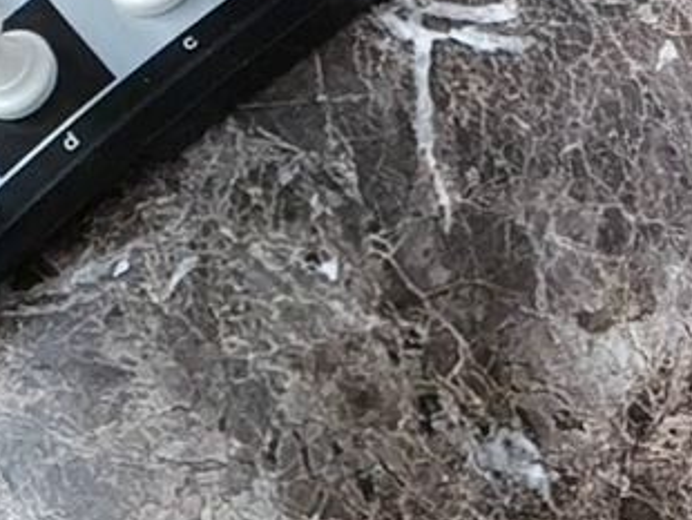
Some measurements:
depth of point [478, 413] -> Around 6.0 in.
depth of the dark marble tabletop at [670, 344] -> Around 6.1 in.
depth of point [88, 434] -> Around 6.0 in.
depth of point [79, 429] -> Around 6.0 in.
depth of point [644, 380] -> Around 6.1 in.
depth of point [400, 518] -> Around 5.9 in.
